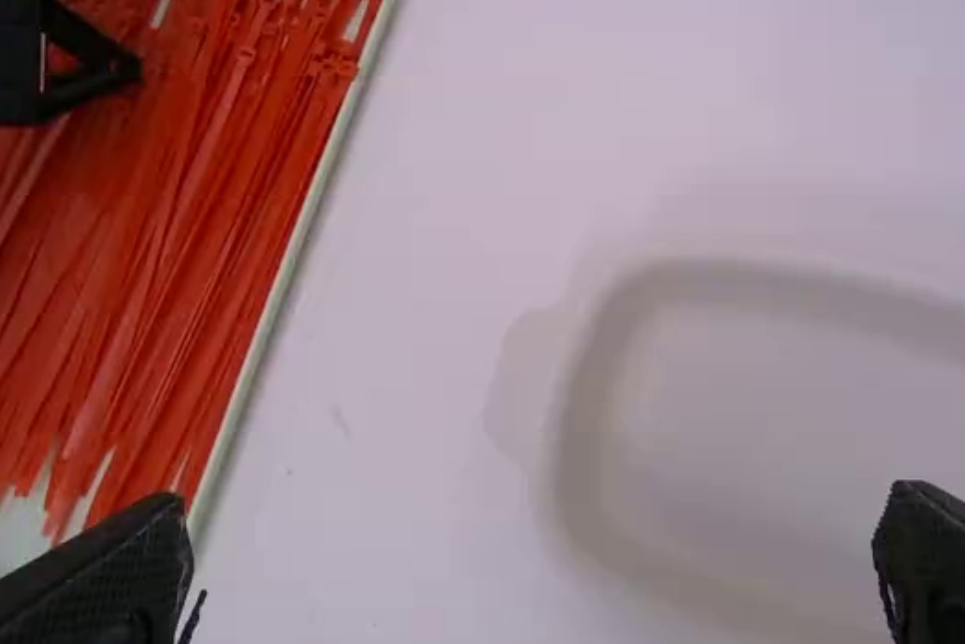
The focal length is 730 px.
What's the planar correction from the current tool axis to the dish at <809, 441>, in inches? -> 4.3 right; 4.7 down
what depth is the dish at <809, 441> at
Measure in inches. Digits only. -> 11.5
